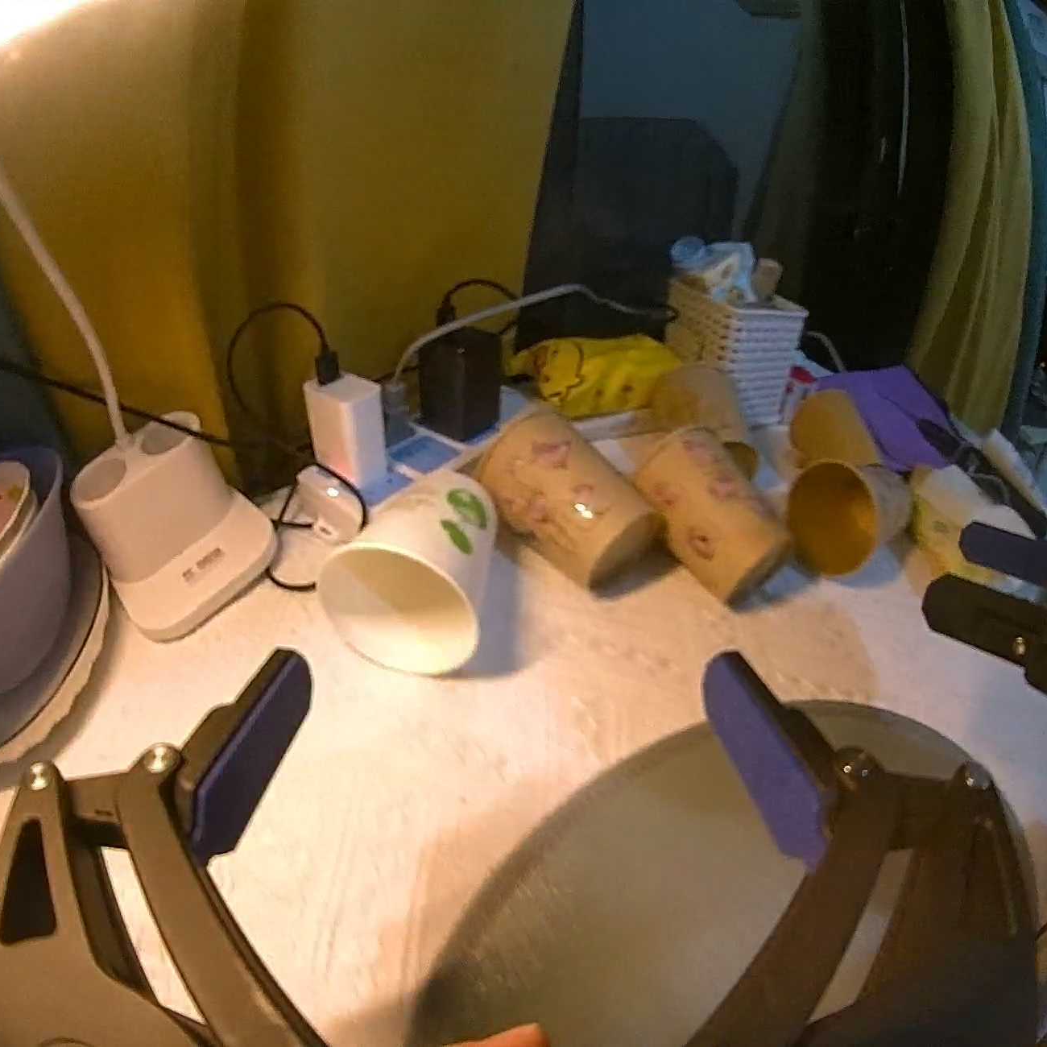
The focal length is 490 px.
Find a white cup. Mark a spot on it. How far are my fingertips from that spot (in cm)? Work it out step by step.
Where the fingertips would meet: at (501, 649), depth ≈ 13.1 cm
White cup: at (401, 594), depth ≈ 20.4 cm
Ahead = object depth − fingertip depth = 20.4 − 13.1 = 7.3 cm
Right of the fingertips ≈ -4.2 cm
Down from the fingertips ≈ -0.4 cm
Straight-line distance = √(ahead² + right² + down²) = √(7.3² + (-4.2)² + (-0.4)²) = 8.4 cm
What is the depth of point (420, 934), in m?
0.124
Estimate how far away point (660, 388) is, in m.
0.346
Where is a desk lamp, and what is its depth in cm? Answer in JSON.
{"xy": [182, 543], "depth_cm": 24.0}
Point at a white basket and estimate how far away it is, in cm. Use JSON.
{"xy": [750, 340], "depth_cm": 33.9}
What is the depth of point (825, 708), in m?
0.190
